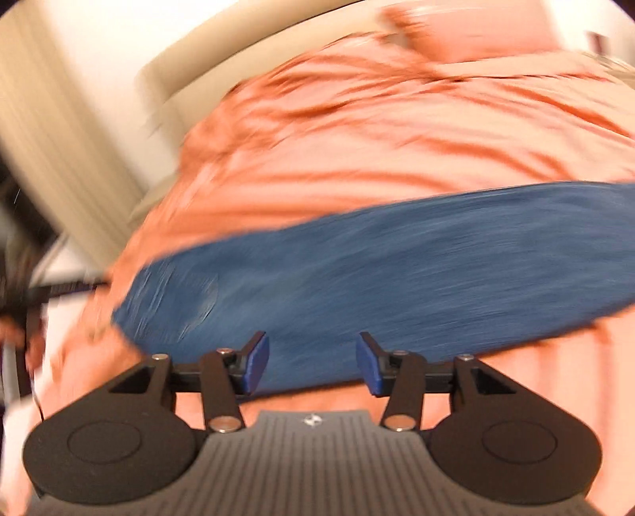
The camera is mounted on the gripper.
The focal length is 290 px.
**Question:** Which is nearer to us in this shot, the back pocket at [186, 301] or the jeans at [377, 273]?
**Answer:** the jeans

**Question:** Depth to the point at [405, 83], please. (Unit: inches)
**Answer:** 27.4 inches

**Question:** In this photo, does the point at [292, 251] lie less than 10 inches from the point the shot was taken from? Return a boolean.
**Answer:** false

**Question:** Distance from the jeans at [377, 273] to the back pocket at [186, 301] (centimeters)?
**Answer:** 29.6 centimeters

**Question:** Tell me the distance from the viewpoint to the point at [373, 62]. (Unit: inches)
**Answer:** 28.7 inches

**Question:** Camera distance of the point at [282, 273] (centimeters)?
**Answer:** 41.0 centimeters

